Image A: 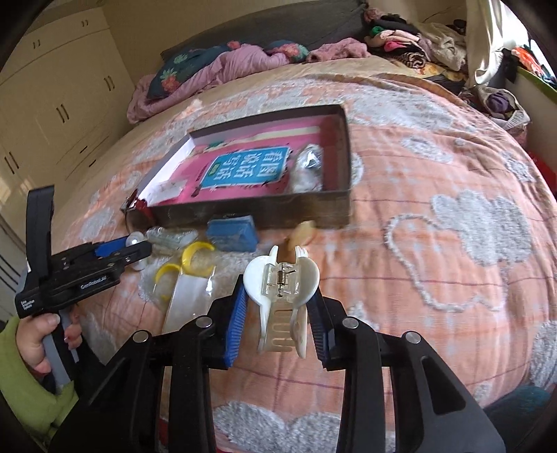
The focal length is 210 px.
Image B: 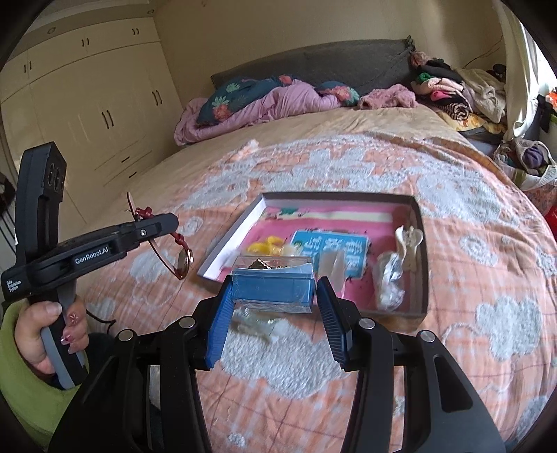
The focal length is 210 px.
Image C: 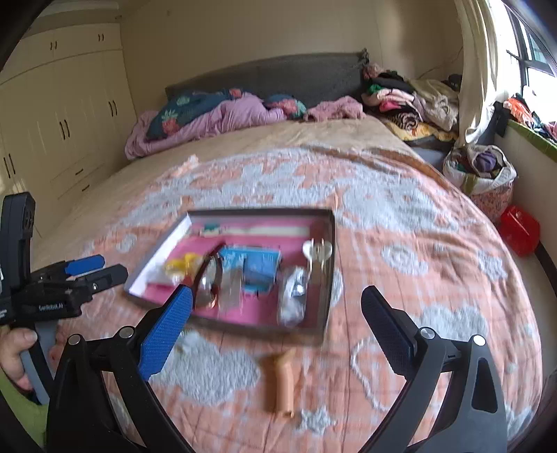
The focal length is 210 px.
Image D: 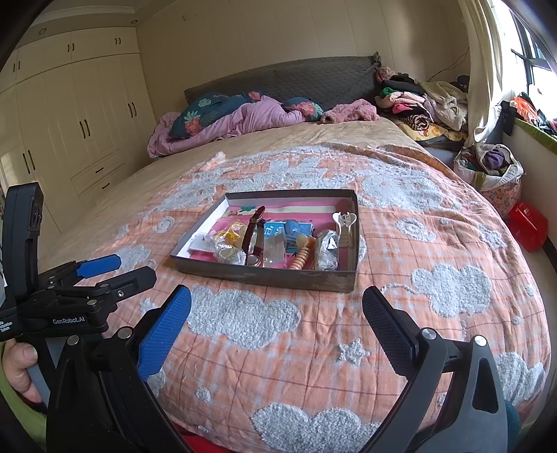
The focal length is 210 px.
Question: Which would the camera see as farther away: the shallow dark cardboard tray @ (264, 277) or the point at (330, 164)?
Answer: the point at (330, 164)

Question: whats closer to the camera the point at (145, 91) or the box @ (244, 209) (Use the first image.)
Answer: the box @ (244, 209)

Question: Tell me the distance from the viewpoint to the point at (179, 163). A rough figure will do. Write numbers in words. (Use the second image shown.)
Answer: one hundred fourteen centimetres

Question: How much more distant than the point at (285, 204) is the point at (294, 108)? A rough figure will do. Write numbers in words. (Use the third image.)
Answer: ninety centimetres

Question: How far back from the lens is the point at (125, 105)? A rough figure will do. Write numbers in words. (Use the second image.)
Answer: one hundred sixty-five centimetres

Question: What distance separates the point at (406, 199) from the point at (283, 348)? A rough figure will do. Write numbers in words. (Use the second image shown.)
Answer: thirty centimetres

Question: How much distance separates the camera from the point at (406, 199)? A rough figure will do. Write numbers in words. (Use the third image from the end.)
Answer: thirty-one centimetres

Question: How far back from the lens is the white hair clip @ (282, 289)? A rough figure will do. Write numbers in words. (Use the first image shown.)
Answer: eleven centimetres

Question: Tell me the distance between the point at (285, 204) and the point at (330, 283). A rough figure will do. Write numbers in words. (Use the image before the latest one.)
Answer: twenty-five centimetres

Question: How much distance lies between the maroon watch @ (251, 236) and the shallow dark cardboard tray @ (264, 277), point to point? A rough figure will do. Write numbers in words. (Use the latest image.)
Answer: six centimetres

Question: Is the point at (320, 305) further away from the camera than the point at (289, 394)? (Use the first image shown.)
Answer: no

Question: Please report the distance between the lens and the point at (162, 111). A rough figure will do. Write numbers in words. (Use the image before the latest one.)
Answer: one hundred twenty-seven centimetres

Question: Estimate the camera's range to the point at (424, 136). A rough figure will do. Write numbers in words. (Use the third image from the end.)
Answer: sixty centimetres

